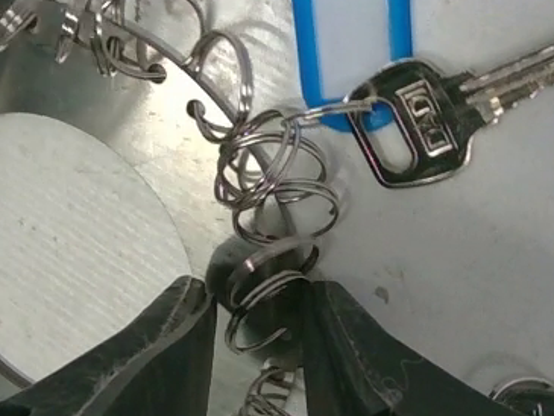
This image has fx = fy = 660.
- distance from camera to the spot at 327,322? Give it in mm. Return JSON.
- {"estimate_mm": 108}
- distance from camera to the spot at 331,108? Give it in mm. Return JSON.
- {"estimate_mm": 135}
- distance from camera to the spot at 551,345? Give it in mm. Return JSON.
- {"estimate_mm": 136}
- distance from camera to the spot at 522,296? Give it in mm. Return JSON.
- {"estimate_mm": 135}
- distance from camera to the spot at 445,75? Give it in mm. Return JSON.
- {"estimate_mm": 125}
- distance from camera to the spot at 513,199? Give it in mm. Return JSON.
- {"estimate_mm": 129}
